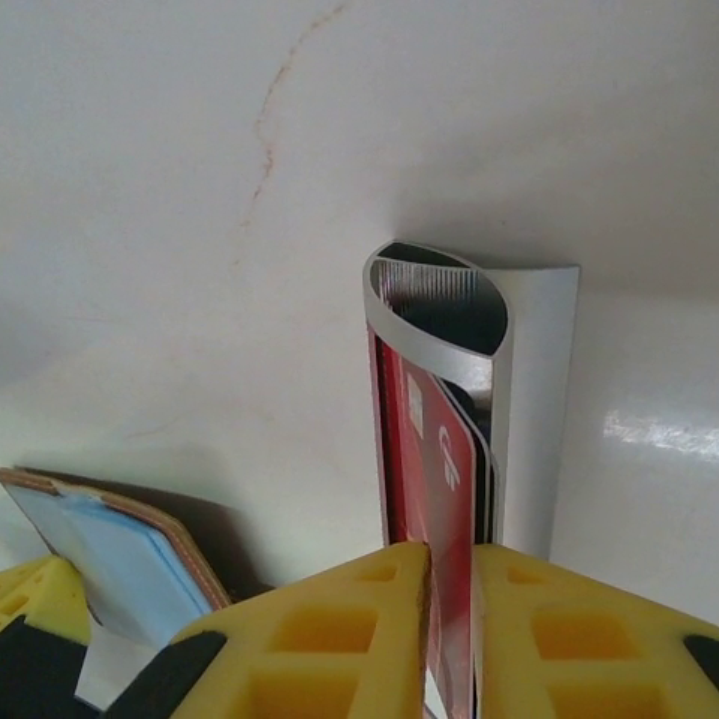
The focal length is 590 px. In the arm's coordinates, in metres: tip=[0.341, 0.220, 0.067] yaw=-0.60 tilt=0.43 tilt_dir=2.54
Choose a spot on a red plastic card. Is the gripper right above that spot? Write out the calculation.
Red plastic card: pixel (417, 450)
Spot straight below the gripper: (546, 412)
Error right in the picture: about -0.015 m
Error up in the picture: about 0.006 m, after correcting for the viewing angle (in raw pixels, the point is below the landing spot)
Picture right, in the arm's axes = (cos(yaw), sin(yaw)) = (cos(-0.60), sin(-0.60)) = (0.825, -0.565)
Picture up, in the arm's axes = (-sin(yaw), cos(yaw)) = (0.565, 0.825)
Move = error right * picture right + error up * picture up = -0.015 * (0.825, -0.565) + 0.006 * (0.565, 0.825) = (-0.009, 0.013) m
Target = tip + move = (0.341, 0.220) + (-0.009, 0.013) = (0.332, 0.233) m
Length of the move = sqrt((-0.009)^2 + 0.013^2) = 0.016 m
Lined up (within 0.02 m)? 0.016 < 0.02, so yes
